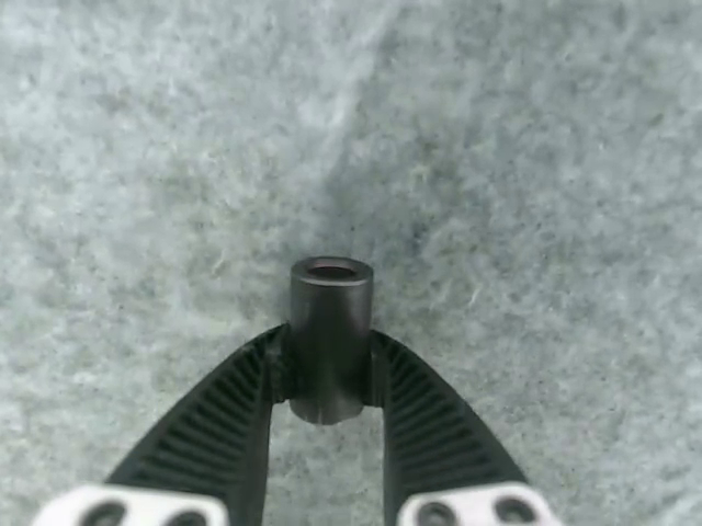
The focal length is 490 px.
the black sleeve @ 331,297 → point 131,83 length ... 6.7 cm.
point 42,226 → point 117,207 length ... 1.9 cm.
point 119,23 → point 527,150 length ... 9.7 cm.
